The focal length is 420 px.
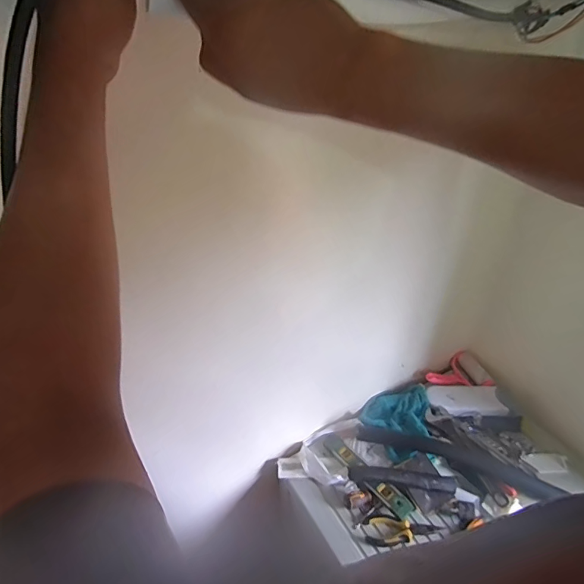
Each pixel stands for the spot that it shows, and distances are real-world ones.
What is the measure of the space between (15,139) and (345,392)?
2.943 feet

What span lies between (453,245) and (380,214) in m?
0.18

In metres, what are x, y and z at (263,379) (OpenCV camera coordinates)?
(-0.069, 0.210, 1.003)

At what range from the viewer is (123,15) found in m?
0.29

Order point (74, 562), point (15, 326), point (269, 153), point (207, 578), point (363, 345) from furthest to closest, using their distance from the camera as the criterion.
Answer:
1. point (363, 345)
2. point (269, 153)
3. point (207, 578)
4. point (15, 326)
5. point (74, 562)

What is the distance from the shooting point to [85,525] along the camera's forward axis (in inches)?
9.66

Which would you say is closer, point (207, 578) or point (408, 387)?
point (207, 578)

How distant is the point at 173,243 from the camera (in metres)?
0.92

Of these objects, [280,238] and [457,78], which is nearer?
[457,78]

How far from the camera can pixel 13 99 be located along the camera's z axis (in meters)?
0.28

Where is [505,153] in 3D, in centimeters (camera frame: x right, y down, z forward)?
(16.0, -10.4, 31.4)

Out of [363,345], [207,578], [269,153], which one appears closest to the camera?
[207,578]

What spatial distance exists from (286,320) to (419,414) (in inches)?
15.42

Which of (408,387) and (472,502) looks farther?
(408,387)

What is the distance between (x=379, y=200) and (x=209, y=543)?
796mm

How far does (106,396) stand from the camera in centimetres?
30.1

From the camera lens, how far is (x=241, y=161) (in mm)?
921

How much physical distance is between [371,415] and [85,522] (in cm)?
84.8

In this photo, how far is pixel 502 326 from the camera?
97.4 centimetres

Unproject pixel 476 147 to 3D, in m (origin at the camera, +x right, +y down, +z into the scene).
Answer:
(0.140, -0.109, 0.317)

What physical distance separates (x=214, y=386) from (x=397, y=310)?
0.48 metres

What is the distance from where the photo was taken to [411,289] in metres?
1.02

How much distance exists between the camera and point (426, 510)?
32.69 inches
